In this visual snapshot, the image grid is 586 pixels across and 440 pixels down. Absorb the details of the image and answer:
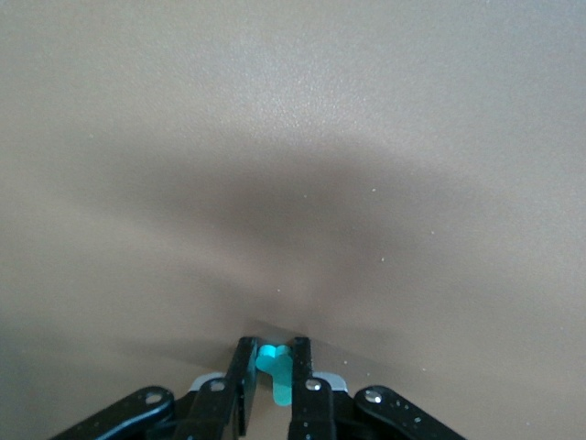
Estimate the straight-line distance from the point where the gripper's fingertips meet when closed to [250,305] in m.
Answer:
0.031

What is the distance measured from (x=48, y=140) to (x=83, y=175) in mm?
18

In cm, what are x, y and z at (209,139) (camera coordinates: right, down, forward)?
(-3.3, -3.2, 13.7)

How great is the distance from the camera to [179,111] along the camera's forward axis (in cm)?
13.4

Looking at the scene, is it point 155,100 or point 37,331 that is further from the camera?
point 37,331

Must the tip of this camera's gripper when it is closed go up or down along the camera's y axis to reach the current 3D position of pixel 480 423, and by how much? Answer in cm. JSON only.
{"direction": "down", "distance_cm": 3.1}

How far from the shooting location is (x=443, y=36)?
0.128 meters

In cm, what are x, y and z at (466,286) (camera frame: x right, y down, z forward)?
(7.2, 2.6, 14.9)

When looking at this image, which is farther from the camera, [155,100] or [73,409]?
[73,409]

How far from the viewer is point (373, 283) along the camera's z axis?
5.88 inches

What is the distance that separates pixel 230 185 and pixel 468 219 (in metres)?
0.097

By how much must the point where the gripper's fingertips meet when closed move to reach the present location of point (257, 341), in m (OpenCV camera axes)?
(-0.006, -0.011, -0.009)

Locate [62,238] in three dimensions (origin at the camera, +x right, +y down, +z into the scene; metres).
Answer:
(-0.097, 0.006, 0.146)

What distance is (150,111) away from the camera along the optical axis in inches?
5.29

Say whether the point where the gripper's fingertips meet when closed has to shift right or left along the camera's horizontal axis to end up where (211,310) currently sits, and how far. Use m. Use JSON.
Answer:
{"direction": "left", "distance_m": 0.026}

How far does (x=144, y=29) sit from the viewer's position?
0.128 metres

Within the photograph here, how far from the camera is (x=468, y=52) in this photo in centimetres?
12.9

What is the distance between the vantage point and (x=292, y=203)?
142mm

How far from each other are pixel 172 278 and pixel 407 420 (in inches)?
4.04

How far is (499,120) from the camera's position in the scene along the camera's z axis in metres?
0.135

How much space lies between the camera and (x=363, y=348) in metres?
0.156

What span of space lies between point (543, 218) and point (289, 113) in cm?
11.1

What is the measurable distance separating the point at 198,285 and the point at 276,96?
0.083 metres

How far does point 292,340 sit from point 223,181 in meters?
0.075
